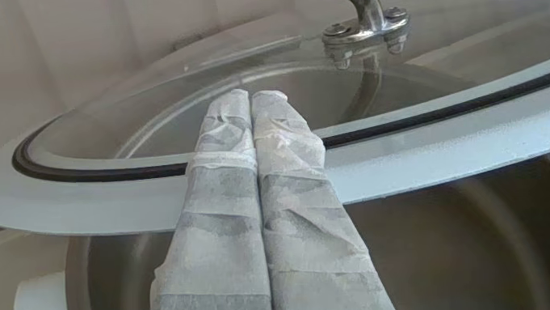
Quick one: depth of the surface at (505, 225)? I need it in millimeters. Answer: 406 millimeters.
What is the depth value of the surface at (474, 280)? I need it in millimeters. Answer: 406 millimeters.
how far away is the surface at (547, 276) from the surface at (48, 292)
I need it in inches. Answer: 12.8 inches.
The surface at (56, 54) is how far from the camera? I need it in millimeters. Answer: 398 millimeters.
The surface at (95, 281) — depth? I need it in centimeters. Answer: 33.2 centimeters.
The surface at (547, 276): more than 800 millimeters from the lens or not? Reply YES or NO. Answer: NO.
